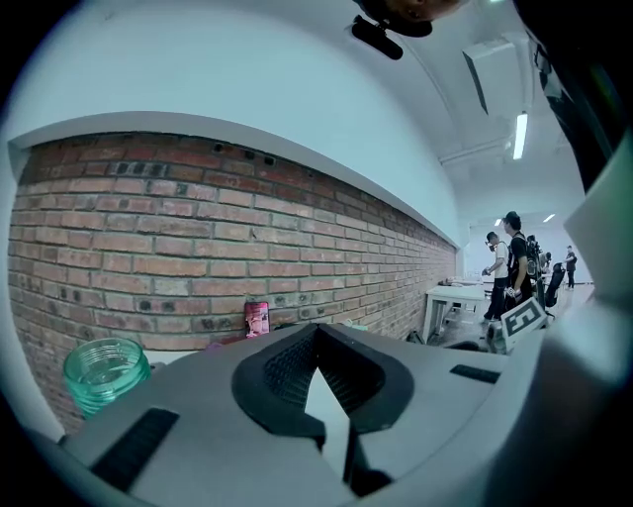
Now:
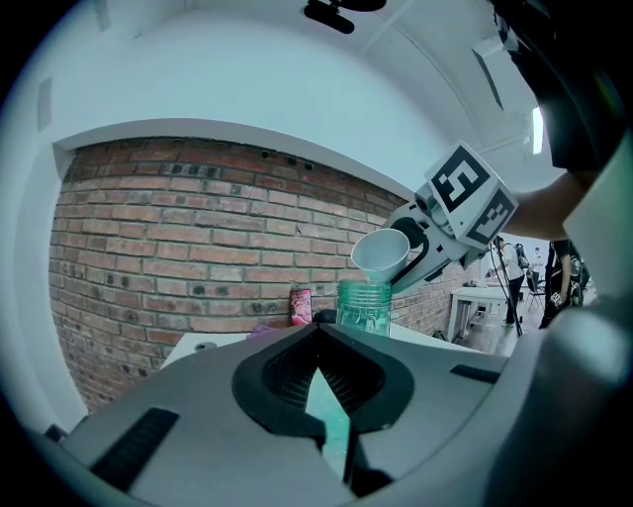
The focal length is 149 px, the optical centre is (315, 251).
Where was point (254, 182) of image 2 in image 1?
[202, 180]
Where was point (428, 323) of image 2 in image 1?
[403, 324]
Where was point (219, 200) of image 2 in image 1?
[162, 202]
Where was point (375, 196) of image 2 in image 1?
[346, 195]
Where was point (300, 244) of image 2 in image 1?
[254, 250]
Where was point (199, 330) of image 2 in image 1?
[151, 347]
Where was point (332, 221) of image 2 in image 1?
[295, 223]
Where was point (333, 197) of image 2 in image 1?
[297, 196]
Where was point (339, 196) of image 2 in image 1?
[304, 195]
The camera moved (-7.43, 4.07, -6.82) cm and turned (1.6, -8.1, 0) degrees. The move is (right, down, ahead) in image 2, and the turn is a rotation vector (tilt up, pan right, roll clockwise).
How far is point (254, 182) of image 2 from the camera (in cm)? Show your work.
Match in image 1: (202, 180)
Lens distortion: too large to triangulate
Depth ≈ 51.3 cm
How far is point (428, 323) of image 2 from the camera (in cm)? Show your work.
Match in image 1: (403, 324)
Lens distortion: too large to triangulate
Depth ≈ 101.0 cm
